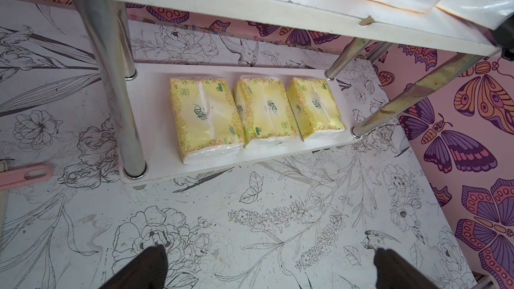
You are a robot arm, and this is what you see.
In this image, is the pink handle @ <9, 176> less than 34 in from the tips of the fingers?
Yes
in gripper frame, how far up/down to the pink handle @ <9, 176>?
Down: 3.7 in
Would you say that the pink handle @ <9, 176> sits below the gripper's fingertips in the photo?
No
